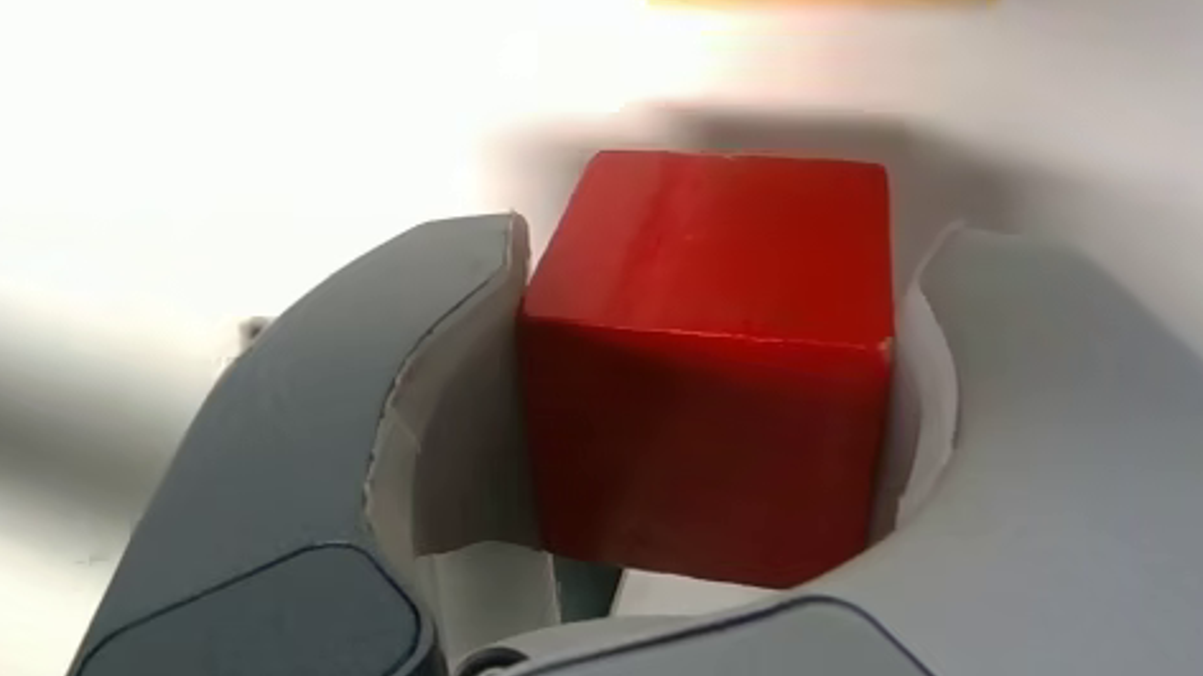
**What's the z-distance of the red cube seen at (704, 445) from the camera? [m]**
approx. 0.109 m

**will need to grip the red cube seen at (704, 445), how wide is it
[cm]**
approx. 3.8 cm

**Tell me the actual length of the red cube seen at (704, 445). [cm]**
approx. 5.4 cm

